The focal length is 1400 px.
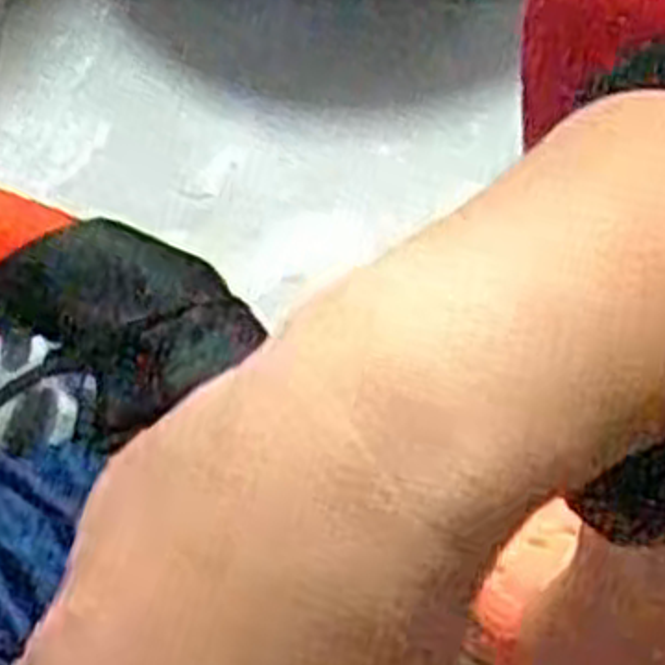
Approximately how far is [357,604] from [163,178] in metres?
0.656

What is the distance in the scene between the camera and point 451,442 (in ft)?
0.752

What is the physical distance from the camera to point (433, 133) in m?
0.838

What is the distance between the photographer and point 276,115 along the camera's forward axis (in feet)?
2.865

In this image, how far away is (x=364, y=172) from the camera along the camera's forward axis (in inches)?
33.25

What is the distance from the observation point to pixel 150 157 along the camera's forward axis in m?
0.867

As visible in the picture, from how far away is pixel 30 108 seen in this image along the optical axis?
0.871 meters

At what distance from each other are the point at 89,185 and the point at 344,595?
66.5cm

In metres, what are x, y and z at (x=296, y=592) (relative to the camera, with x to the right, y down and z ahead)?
(-0.006, 0.042, 0.234)

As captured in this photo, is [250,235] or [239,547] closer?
[239,547]

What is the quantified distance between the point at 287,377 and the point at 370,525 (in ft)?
0.096

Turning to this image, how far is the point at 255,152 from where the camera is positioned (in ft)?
2.827

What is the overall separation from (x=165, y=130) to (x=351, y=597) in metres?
0.667

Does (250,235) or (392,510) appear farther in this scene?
(250,235)

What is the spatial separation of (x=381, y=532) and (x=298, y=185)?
63.6cm

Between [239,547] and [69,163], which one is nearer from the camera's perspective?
[239,547]

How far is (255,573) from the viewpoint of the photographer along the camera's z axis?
0.235 metres

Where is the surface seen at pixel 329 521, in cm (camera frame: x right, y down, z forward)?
(0.0, 3.1, 23.2)

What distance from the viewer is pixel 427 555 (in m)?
0.233

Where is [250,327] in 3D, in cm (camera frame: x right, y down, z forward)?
(-3.7, -0.3, 63.2)

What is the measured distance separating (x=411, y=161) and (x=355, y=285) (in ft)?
1.984
